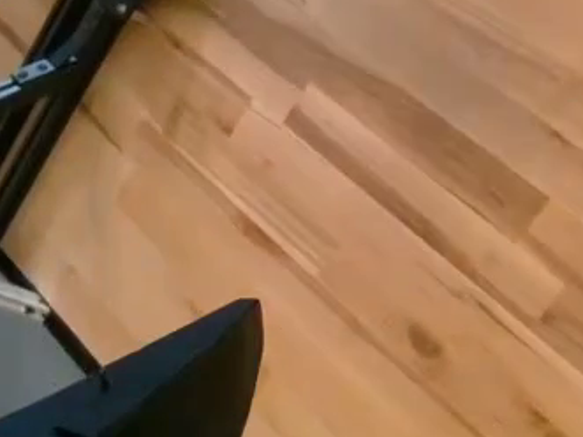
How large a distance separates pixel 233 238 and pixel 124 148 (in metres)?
0.163

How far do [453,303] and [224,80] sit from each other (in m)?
0.301

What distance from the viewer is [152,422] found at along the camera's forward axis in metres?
0.073

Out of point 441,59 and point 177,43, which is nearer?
point 441,59

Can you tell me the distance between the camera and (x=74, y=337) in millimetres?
653

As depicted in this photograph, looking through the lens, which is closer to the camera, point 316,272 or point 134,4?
point 316,272

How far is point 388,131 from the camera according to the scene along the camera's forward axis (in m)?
0.476

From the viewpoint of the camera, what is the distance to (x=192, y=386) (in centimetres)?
8.2

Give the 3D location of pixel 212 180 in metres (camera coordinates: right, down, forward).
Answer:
(-0.071, -0.036, 0.568)

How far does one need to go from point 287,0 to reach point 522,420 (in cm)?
41.2

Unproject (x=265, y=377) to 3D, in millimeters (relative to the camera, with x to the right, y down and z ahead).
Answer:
(-21, 144, 529)

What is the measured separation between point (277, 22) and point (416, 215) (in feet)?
0.735

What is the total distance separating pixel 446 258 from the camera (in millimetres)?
445

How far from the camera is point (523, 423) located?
40.8 cm

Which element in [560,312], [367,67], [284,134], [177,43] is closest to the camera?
[560,312]

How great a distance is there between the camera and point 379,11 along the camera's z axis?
0.484 metres

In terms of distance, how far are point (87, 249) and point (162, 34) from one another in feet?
0.772

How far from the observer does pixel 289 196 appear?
52.3 cm

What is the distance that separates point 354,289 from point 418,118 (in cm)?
15.3

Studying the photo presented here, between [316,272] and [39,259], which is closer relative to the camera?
[316,272]

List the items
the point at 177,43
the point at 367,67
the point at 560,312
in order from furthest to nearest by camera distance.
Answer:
the point at 177,43
the point at 367,67
the point at 560,312

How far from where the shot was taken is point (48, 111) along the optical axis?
658mm

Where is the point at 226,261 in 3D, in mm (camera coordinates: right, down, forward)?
(-57, 40, 556)
